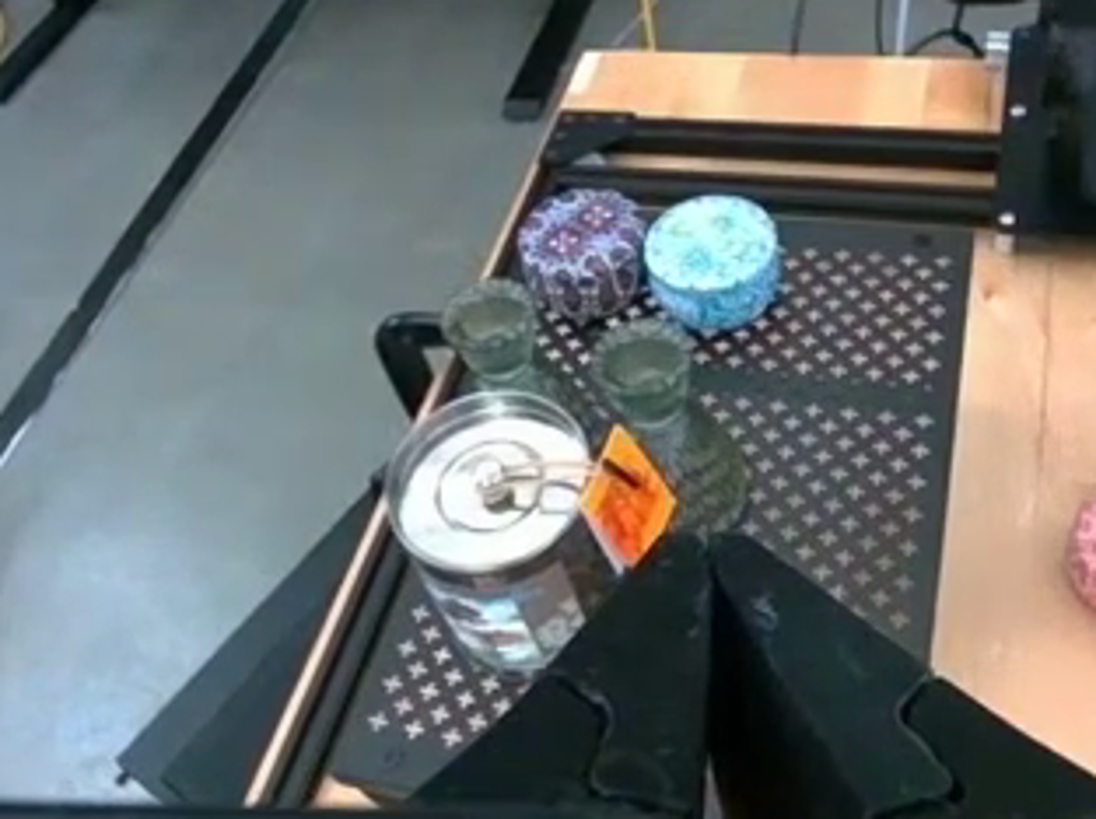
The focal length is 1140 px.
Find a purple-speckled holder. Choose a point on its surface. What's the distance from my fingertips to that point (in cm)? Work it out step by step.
Where the fingertips would meet: at (696, 583), depth: about 11.0 cm
Purple-speckled holder: at (586, 222), depth: about 55.2 cm
Ahead = object depth - fingertip depth = 55.2 - 11.0 = 44.2 cm
Right of the fingertips: about -1.3 cm
Down from the fingertips: about -9.9 cm
Straight-line distance = sqrt(ahead^2 + right^2 + down^2) = sqrt(44.2^2 + (-1.3)^2 + (-9.9)^2) = 45.3 cm
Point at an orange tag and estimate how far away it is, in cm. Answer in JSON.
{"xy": [625, 498], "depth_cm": 41.0}
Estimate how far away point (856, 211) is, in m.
0.76
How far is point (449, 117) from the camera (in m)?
2.33
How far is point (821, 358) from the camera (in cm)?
52.5
